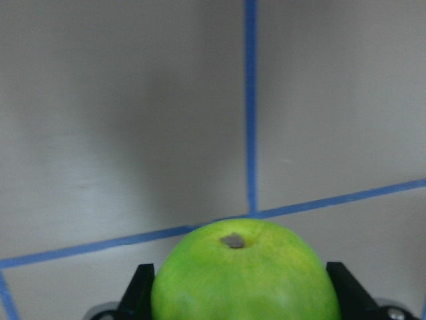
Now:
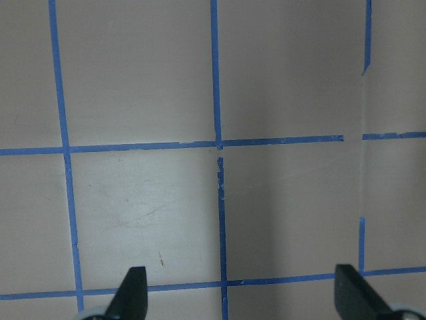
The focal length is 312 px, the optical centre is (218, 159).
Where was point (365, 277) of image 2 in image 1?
out of view
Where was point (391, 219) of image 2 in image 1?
out of view
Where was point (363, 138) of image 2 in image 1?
out of view
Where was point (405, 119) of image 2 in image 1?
out of view
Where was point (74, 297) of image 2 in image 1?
out of view
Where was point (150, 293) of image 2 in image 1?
out of view
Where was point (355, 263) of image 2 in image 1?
out of view
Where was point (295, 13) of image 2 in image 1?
out of view
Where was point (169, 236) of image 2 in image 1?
out of view
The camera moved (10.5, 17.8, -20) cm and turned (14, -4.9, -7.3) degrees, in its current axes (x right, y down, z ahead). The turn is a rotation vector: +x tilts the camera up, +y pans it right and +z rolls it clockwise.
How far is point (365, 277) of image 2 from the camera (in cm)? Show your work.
In image 1: out of view, so can't triangulate
Depth ~ 55.6 cm
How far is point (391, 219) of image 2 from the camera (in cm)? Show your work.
In image 1: out of view, so can't triangulate
Depth ~ 53.9 cm
